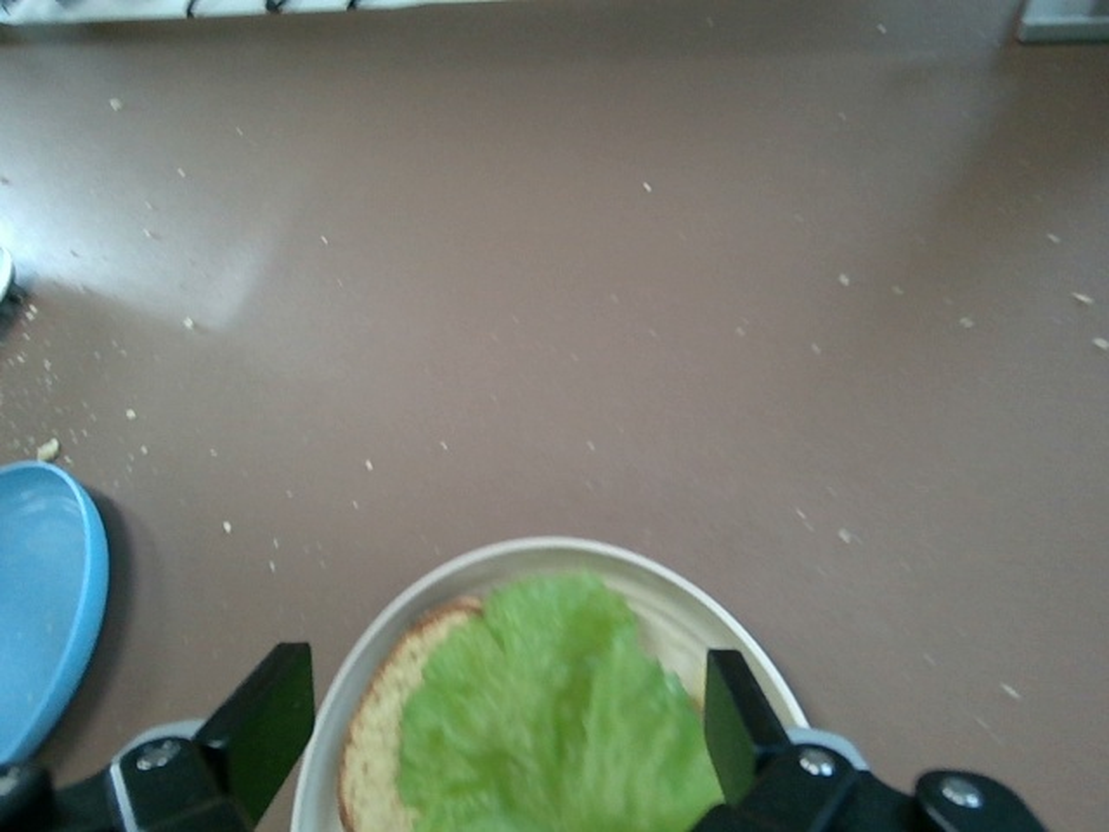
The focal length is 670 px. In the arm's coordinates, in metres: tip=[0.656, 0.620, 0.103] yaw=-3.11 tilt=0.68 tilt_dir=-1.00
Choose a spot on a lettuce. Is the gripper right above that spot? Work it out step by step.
Lettuce: at (544, 727)
Where the gripper would land: (614, 684)
Gap right in the picture ≈ -0.025 m
Gap up in the picture ≈ -0.012 m
Picture right, in the arm's axes = (cos(yaw), sin(yaw)) = (cos(-3.11), sin(-3.11)) = (-1.000, -0.032)
Picture up, in the arm's axes = (-sin(yaw), cos(yaw)) = (0.032, -1.000)
Move = gap right × picture right + gap up × picture up = -0.025 × (-1.000, -0.032) + (-0.012) × (0.032, -1.000) = (0.025, 0.013) m
New position = tip + move = (0.656, 0.620) + (0.025, 0.013) = (0.681, 0.633) m
Distance to move = √(0.025² + 0.013²) = 0.028 m
Lined up (within 0.02 m)? 0.028 ≥ 0.02, so no
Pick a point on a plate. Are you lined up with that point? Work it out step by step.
Plate: at (52, 529)
Where the gripper would land: (614, 684)
Gap right in the picture ≈ -0.357 m
Gap up in the picture ≈ 0.103 m
Picture right, in the arm's axes = (cos(yaw), sin(yaw)) = (cos(-3.11), sin(-3.11)) = (-1.000, -0.032)
Picture up, in the arm's axes = (-sin(yaw), cos(yaw)) = (0.032, -1.000)
Move = gap right × picture right + gap up × picture up = -0.357 × (-1.000, -0.032) + 0.103 × (0.032, -1.000) = (0.360, -0.092) m
New position = tip + move = (0.656, 0.620) + (0.360, -0.092) = (1.016, 0.528) m
Distance to move = √(0.360² + (-0.092)²) = 0.372 m
Lined up (within 0.02 m)? 0.372 ≥ 0.02, so no
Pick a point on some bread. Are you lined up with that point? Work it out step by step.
Bread: at (371, 806)
Where the gripper would land: (614, 684)
Gap right in the picture ≈ -0.099 m
Gap up in the picture ≈ -0.038 m
Picture right, in the arm's axes = (cos(yaw), sin(yaw)) = (cos(-3.11), sin(-3.11)) = (-1.000, -0.032)
Picture up, in the arm's axes = (-sin(yaw), cos(yaw)) = (0.032, -1.000)
Move = gap right × picture right + gap up × picture up = -0.099 × (-1.000, -0.032) + (-0.038) × (0.032, -1.000) = (0.098, 0.041) m
New position = tip + move = (0.656, 0.620) + (0.098, 0.041) = (0.754, 0.661) m
Distance to move = √(0.098² + 0.041²) = 0.106 m
Lined up (within 0.02 m)? 0.106 ≥ 0.02, so no
